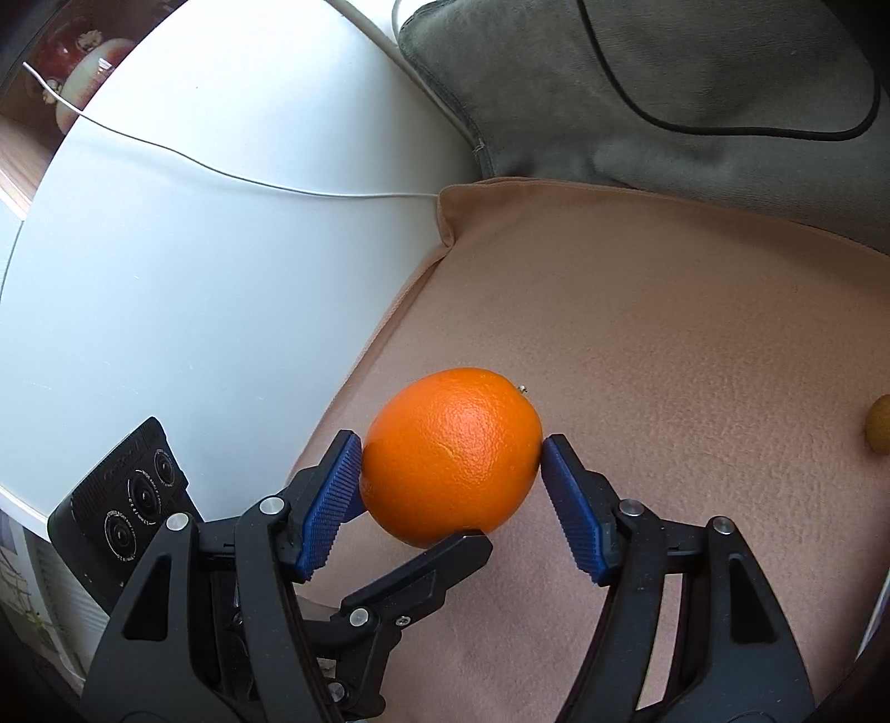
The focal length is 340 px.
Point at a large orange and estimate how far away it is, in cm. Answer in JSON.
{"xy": [452, 450], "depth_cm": 10.3}
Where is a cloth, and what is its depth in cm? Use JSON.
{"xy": [706, 352], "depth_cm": 14.6}
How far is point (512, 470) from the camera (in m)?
0.105
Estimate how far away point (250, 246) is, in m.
0.234
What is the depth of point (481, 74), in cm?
20.0
